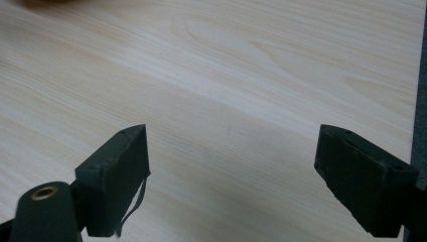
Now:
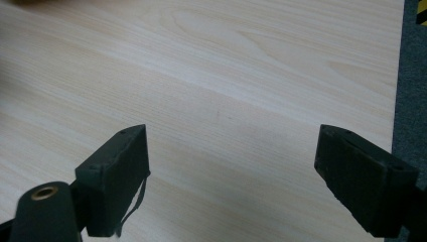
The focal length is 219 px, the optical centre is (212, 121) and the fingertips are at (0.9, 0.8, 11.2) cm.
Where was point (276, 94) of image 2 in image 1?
[289, 110]
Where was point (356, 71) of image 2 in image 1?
[373, 87]
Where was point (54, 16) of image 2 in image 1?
[64, 20]
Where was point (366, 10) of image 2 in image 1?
[384, 23]
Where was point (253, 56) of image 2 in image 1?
[266, 69]
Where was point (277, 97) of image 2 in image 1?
[290, 113]
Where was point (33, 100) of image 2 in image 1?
[42, 108]
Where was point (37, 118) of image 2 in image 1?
[44, 127]
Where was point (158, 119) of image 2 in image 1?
[168, 132]
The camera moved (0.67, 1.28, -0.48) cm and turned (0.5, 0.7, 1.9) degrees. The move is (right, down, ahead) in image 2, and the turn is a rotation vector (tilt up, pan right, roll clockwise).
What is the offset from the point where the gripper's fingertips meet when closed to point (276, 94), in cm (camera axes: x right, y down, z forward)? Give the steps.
Same point in image 1: (289, 110)
Lens distortion: small
Corrected for the turn = (289, 110) rotated by (-0.5, -0.7, -1.9) degrees = (286, 109)
Shift in y = 109 - 94 = 15 px
Pixels from centre = 109 - 121 = -12 px
Depth = (focal length * move down - pixels from centre * move ahead) / shift = (219 * 1.28 - (-12) * (-0.48)) / 15 = (280.32 - 5.76) / 15 = 274.56 / 15 = 18.3 cm
Right of the camera = (x - centre x) * depth / focal length = (276 - 212) * 18.3 / 219 = 5.3 cm
Down from the camera = (y - centre y) * depth / focal length = (94 - 121) * 18.3 / 219 = -2.3 cm
Offset = (right, down, depth) - fingertips = (5.3, -2.3, 18.3) - (0.9, 0.8, 11.2) = (4.4, -3.1, 7.1) cm
Between the fingers? no
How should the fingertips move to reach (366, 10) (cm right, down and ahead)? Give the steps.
Same point in image 1: (384, 23)
Lens distortion: small
Corrected for the turn = (384, 23) rotated by (-0.5, -0.7, -1.9) degrees = (376, 21)
Shift in y = 21 - 10 = 11 px
Pixels from centre = 21 - 121 = -100 px
Depth = (focal length * move down - pixels from centre * move ahead) / shift = (219 * 1.28 - (-100) * (-0.48)) / 11 = (280.32 - 48) / 11 = 232.32 / 11 = 21.1 cm
Right of the camera = (x - centre x) * depth / focal length = (366 - 212) * 21.1 / 219 = 14.8 cm
Down from the camera = (y - centre y) * depth / focal length = (10 - 121) * 21.1 / 219 = -10.7 cm
Offset = (right, down, depth) - fingertips = (14.8, -10.7, 21.1) - (0.9, 0.8, 11.2) = (13.9, -11.5, 9.9) cm
Between the fingers? no
